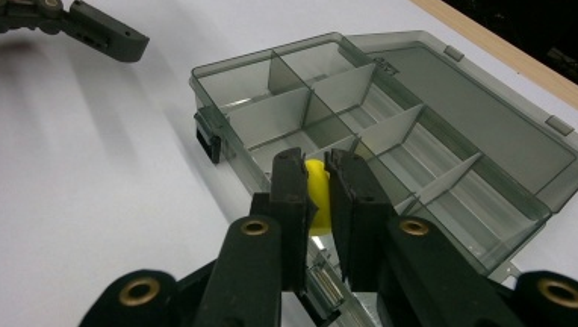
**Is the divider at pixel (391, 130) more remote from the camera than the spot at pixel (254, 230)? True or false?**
True.

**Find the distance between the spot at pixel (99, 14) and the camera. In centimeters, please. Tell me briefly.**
Around 18.0 cm.

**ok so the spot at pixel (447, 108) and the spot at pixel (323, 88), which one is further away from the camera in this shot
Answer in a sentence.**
I think the spot at pixel (447, 108).

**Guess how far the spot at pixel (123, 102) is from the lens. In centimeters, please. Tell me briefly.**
About 24.4 cm.

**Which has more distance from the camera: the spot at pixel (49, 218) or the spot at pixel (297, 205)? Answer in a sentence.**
The farther one is the spot at pixel (49, 218).

